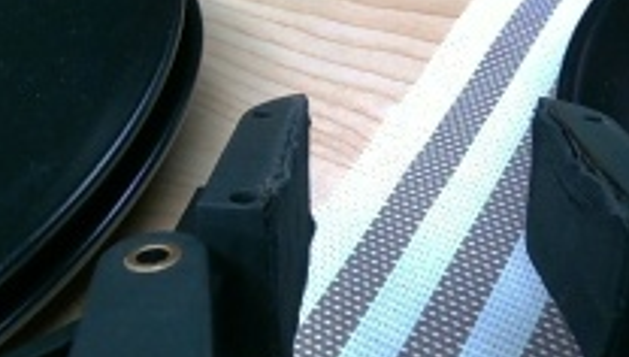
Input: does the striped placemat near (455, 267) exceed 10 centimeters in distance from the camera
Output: yes
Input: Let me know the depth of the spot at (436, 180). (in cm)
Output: 16.6 centimeters
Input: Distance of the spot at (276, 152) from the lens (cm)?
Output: 8.8 centimeters
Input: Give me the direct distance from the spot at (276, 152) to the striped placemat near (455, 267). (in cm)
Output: 7.5 centimeters
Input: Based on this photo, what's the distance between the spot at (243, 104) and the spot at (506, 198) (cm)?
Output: 8.8 centimeters
